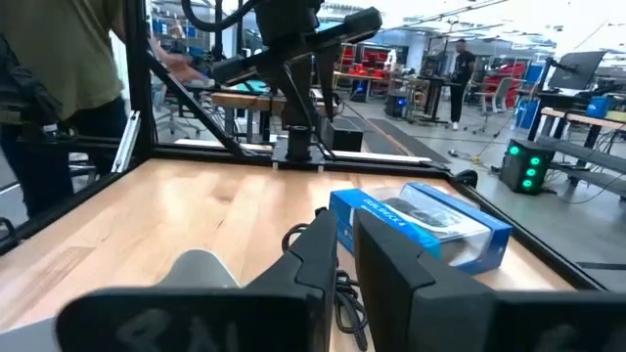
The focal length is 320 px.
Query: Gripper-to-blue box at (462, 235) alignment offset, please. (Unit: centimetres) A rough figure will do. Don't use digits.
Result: right: eighteen centimetres / down: sixteen centimetres
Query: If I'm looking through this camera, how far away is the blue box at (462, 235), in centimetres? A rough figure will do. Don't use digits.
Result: forty centimetres
